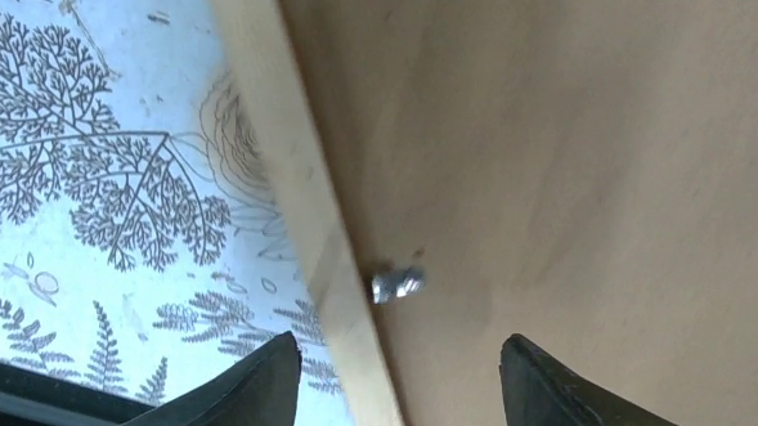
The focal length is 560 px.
Question: Find the left/right offset of the moulding located at (315,222) relative to the tips of the gripper. No need to be exact.
Answer: left 23 millimetres

Question: Quick check: fingertips to the moulding located at (315,222), along the approach axis, how far? No need to be exact.
Answer: approximately 29 millimetres

